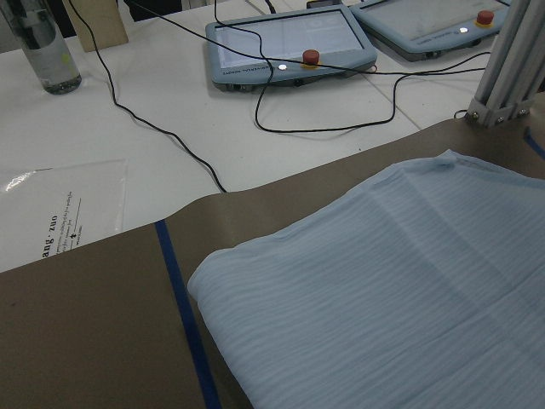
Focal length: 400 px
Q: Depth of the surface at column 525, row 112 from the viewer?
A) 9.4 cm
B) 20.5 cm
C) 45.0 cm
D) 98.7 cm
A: C
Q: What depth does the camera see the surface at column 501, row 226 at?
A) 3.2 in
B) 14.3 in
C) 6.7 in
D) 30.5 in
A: B
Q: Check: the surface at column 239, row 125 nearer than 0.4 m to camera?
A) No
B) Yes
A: A
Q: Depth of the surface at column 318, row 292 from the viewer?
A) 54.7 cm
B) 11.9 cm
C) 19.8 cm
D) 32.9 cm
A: D
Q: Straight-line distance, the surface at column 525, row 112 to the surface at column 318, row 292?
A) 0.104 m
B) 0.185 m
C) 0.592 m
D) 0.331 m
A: D
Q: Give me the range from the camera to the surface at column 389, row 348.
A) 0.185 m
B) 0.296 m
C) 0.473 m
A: B
